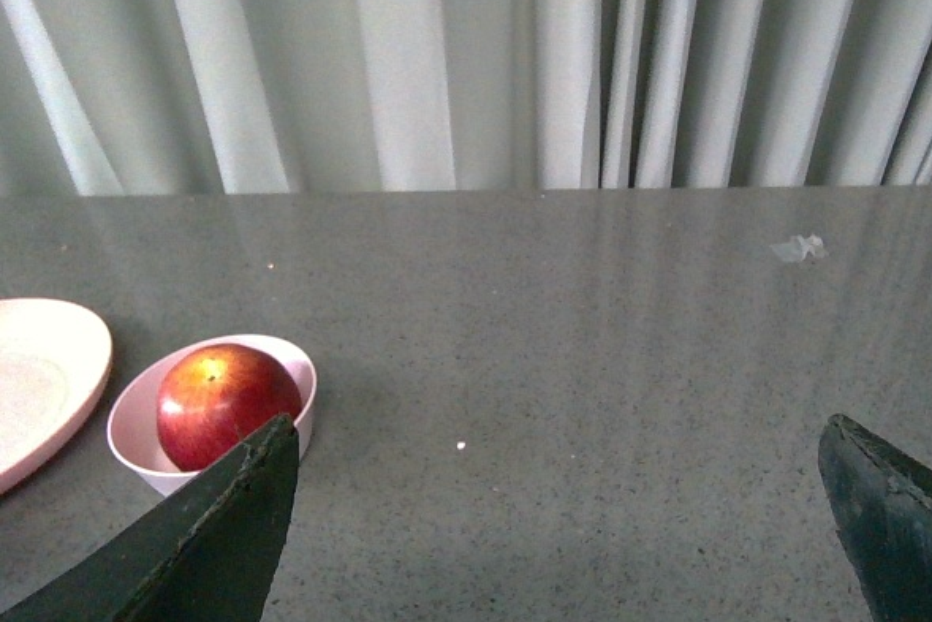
Input: How far is the apple at (x=223, y=390) from the end effector fingertips?
Output: 29.3 cm
Input: Which way should the end effector shift to line up with the bowl at (x=132, y=432), left or right?
Output: left
Input: I'd like to know the vertical offset, gripper frame, from my fingers' line to the bowl at (x=132, y=432).
Output: 19.8 cm down
Input: Given the gripper's current pointing direction, how far ahead of the fingertips is the bowl at (x=132, y=432)?
Output: 21.2 cm
